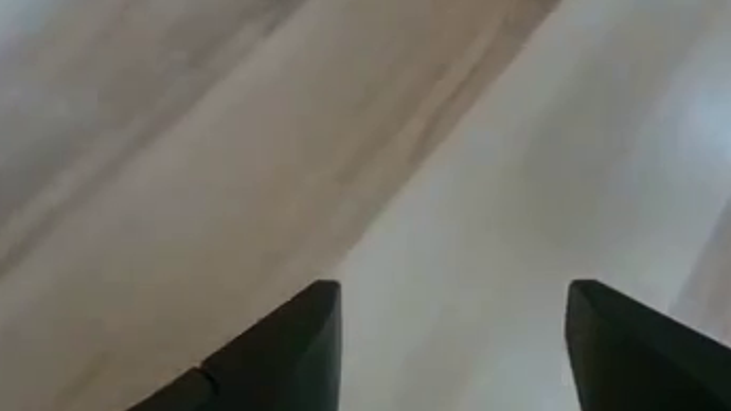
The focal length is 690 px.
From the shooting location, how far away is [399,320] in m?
0.153

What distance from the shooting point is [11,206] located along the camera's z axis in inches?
4.65

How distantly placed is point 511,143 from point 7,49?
11.1cm

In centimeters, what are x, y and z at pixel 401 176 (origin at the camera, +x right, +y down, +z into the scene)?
(0.8, -0.6, 15.5)

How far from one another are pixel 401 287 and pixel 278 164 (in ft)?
0.128

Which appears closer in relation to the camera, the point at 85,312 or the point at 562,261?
the point at 85,312

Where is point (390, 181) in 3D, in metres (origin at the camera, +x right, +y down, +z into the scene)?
(0.006, -0.005, 0.154)

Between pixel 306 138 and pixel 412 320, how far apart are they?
0.047 m

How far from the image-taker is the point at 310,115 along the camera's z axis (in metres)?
0.145

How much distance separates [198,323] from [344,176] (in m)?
0.043

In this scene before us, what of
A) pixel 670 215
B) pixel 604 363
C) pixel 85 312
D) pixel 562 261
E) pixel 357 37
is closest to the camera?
pixel 604 363

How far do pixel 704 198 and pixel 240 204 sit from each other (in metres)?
0.147

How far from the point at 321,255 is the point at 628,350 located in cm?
7.5

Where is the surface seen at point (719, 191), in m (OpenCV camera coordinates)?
(0.112, -0.004, 0.211)

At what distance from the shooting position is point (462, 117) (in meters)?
0.164

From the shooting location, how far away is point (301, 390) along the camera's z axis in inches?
3.12

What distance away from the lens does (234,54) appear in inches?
5.44

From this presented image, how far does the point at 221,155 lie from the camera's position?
136 millimetres

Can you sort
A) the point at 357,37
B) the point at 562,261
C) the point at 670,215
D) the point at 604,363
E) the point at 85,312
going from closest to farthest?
the point at 604,363 → the point at 85,312 → the point at 357,37 → the point at 562,261 → the point at 670,215

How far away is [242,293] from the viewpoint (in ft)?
0.447

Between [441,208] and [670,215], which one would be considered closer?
[441,208]

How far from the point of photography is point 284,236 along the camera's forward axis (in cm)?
14.1
